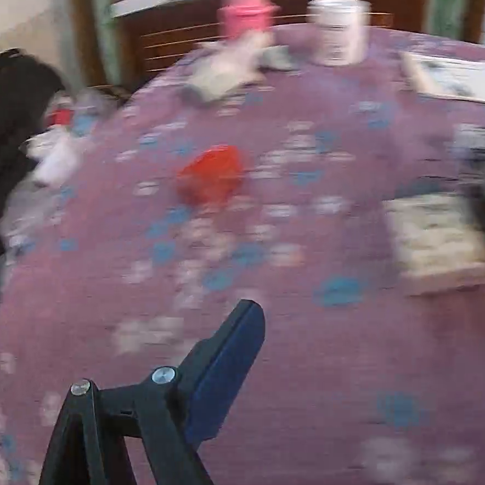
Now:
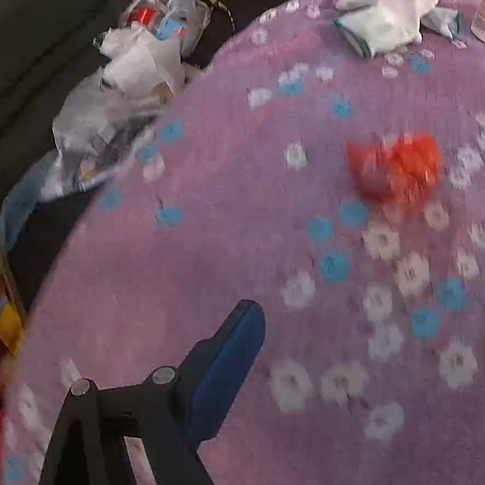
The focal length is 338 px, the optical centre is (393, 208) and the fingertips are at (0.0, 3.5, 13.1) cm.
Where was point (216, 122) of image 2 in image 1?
[95, 180]
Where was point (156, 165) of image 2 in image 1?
[53, 219]
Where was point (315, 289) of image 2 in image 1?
[147, 270]
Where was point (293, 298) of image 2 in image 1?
[132, 278]
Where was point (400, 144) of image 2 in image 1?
[198, 159]
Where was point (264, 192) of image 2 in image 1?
[120, 216]
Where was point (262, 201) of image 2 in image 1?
[118, 221]
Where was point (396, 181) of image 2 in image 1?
[204, 187]
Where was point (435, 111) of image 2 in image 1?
[258, 129]
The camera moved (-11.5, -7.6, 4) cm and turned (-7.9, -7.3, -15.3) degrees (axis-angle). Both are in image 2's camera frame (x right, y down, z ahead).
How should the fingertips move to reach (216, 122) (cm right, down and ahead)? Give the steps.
In image 1: (95, 180)
Lens distortion: too large to triangulate
Depth ≈ 24.3 cm
Right of the camera ≈ -14.4 cm
Down from the camera ≈ -7.0 cm
Offset = (right, down, depth) - fingertips = (-14.4, -7.0, 24.3) - (0.0, 3.5, 13.1) = (-14.4, -10.5, 11.2) cm
Between the fingers? no
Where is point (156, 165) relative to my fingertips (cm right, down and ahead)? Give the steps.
In image 1: (53, 219)
Lens distortion: too large to triangulate
Depth ≈ 20.4 cm
Right of the camera ≈ -17.6 cm
Down from the camera ≈ -3.2 cm
Offset = (right, down, depth) - fingertips = (-17.6, -3.2, 20.4) - (0.0, 3.5, 13.1) = (-17.6, -6.7, 7.3) cm
Between the fingers? no
